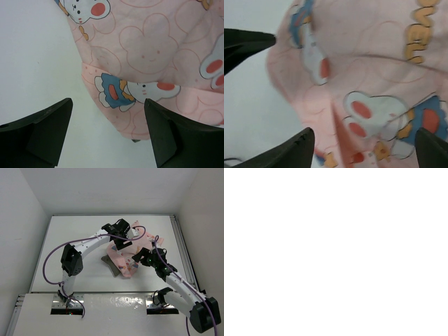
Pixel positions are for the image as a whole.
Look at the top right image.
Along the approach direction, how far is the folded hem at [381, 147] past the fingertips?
Still 3.5 centimeters.
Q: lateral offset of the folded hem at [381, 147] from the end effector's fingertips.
It comes to 1.9 centimeters to the right.
